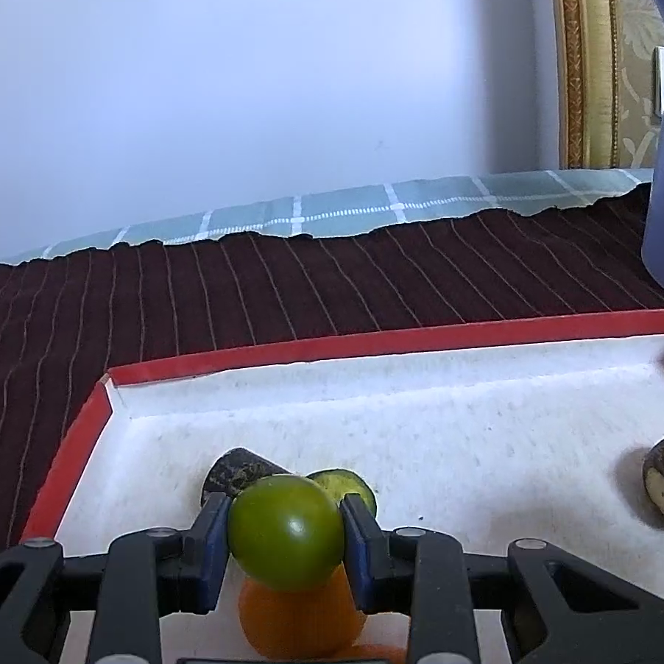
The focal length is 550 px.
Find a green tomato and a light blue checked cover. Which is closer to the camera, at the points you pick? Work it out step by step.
Green tomato: at (283, 523), depth ≈ 13.1 cm
Light blue checked cover: at (447, 198), depth ≈ 47.1 cm
Depths: 13.1 < 47.1
Answer: green tomato
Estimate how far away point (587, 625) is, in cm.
6.4
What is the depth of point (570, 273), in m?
0.341
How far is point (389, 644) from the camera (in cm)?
17.2
